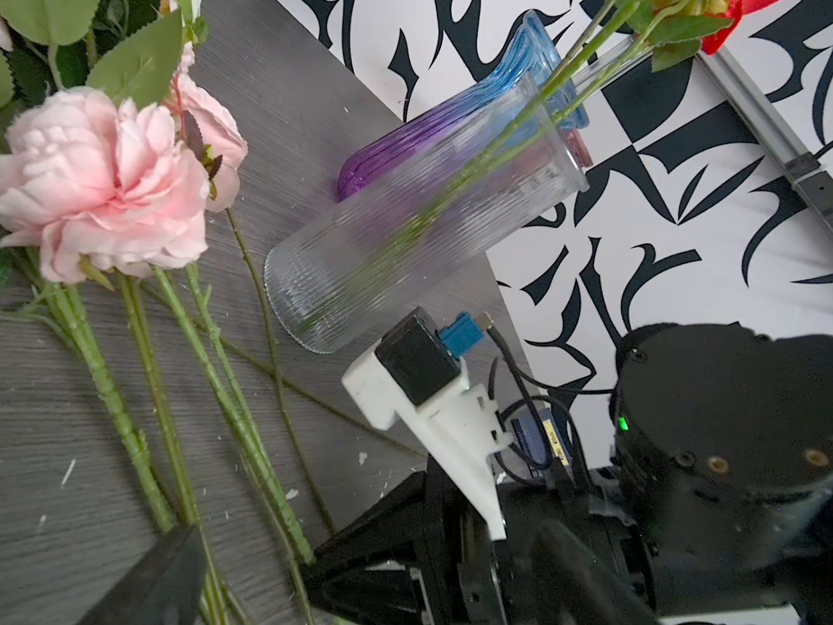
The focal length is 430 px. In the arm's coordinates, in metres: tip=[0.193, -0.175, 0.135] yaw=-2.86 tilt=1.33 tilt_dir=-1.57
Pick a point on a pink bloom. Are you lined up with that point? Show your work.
Pink bloom: at (97, 187)
Spot straight below the gripper: (93, 623)
Gap right in the picture ≈ -0.075 m
Gap up in the picture ≈ 0.098 m
Picture right, in the arm's axes = (cos(yaw), sin(yaw)) = (cos(-2.86), sin(-2.86)) = (-0.961, -0.278)
Picture up, in the arm's axes = (-sin(yaw), cos(yaw)) = (0.278, -0.961)
Move = gap right × picture right + gap up × picture up = -0.075 × (-0.961, -0.278) + 0.098 × (0.278, -0.961) = (0.099, -0.073) m
Goal = tip + move = (0.193, -0.175) + (0.099, -0.073) = (0.292, -0.248) m
Length of the move = √(0.099² + (-0.073)²) = 0.123 m
Lined up (within 0.02 m)? 0.123 ≥ 0.02, so no
